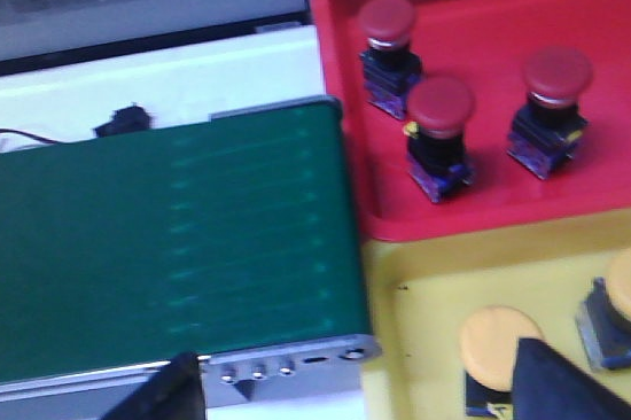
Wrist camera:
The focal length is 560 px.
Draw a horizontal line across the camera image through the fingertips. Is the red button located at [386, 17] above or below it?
above
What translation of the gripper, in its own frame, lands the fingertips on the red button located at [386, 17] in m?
0.017 to the right; 0.073 up; 0.285 forward
